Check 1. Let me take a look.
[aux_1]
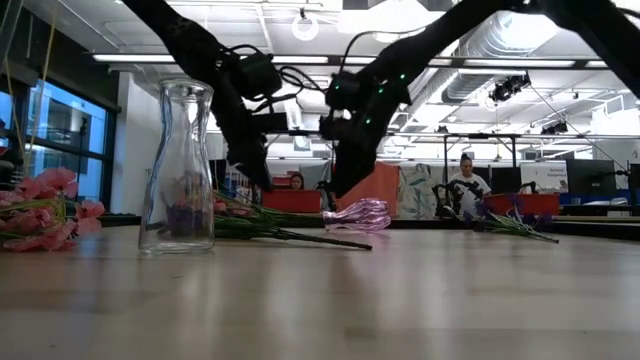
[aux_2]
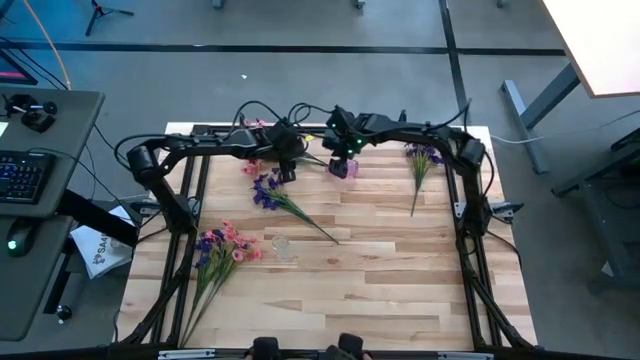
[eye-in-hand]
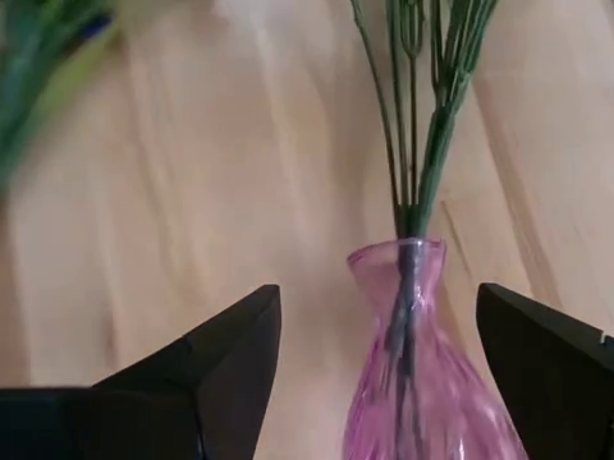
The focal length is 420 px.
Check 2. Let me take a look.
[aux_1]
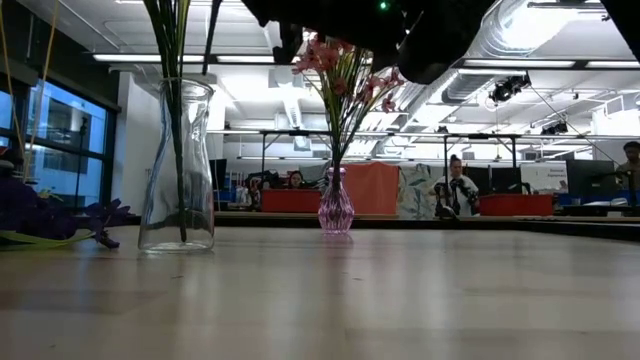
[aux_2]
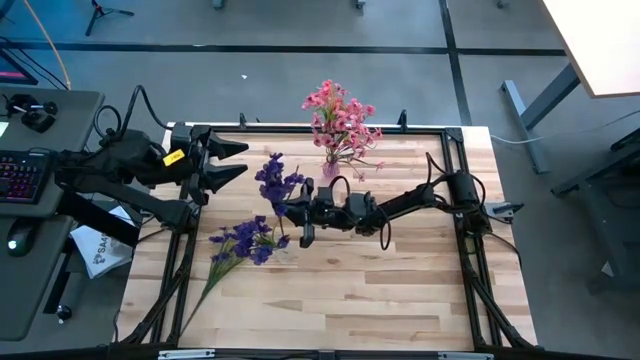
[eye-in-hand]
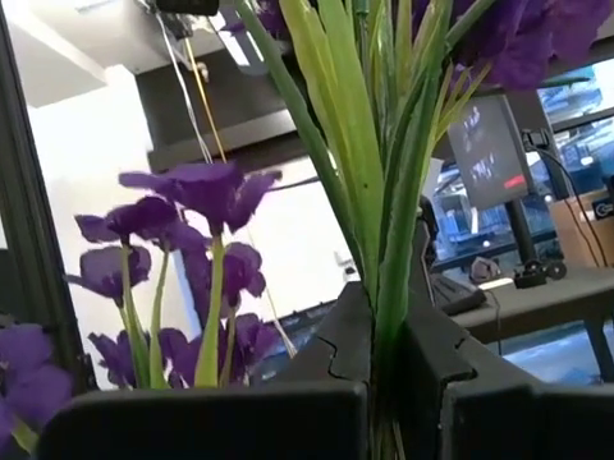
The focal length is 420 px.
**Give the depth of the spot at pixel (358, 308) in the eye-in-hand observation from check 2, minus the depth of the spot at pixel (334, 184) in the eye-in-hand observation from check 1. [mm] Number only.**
-88

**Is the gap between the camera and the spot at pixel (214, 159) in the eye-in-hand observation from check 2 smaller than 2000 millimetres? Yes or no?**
No

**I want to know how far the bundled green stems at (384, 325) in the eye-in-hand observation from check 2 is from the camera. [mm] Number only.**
87

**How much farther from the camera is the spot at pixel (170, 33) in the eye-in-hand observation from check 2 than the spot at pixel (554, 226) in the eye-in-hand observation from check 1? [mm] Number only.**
3006

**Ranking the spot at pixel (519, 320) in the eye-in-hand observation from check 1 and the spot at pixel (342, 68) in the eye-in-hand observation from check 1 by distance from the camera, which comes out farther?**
spot at pixel (342, 68) in the eye-in-hand observation from check 1

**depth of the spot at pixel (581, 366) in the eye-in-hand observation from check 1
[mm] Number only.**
63

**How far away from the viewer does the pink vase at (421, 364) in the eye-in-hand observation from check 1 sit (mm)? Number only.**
145

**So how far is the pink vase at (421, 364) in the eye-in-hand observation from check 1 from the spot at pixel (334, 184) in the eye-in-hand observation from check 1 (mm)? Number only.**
79

